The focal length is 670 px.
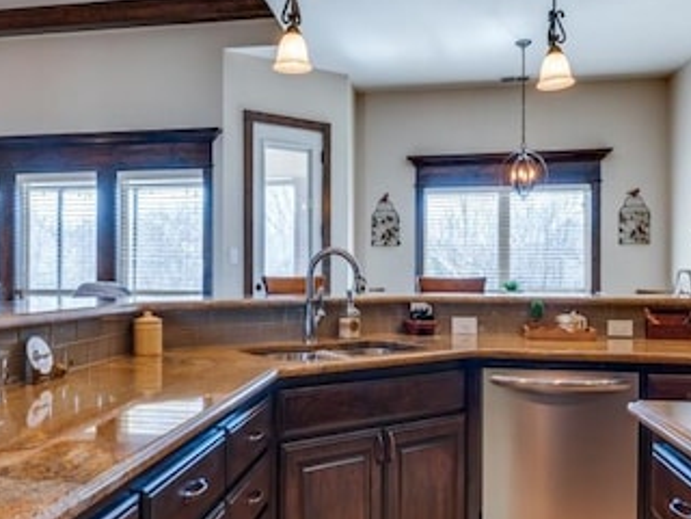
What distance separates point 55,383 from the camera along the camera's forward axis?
69.0 inches

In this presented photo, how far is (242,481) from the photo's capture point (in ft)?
5.61

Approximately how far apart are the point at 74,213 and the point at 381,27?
3.08 meters

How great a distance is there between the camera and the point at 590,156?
638 centimetres

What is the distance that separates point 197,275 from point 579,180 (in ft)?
11.9

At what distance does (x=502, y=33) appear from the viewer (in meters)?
5.01

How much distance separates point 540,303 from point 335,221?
304cm

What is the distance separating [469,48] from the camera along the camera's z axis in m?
5.37

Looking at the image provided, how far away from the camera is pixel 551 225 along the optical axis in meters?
6.52

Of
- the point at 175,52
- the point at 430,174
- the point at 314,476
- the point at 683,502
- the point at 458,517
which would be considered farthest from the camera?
the point at 430,174

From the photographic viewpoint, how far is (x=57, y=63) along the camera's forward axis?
5773mm

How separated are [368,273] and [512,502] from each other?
4280 mm

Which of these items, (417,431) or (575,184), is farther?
(575,184)

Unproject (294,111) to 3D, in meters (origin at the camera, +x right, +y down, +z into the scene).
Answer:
(-0.43, -1.23, 5.65)

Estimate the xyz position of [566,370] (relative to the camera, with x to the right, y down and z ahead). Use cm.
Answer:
(80, 41, 247)

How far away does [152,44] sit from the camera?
5604 millimetres

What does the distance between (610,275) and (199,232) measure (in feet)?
12.4

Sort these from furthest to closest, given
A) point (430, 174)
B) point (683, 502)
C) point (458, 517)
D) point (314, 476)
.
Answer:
point (430, 174) → point (458, 517) → point (314, 476) → point (683, 502)

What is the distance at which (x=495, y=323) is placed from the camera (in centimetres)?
305

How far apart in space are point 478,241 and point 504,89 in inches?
57.8

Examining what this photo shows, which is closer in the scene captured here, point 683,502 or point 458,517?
point 683,502

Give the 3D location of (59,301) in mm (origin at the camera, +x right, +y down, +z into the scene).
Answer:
(-1037, 153, 2393)

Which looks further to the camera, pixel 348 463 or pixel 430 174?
pixel 430 174
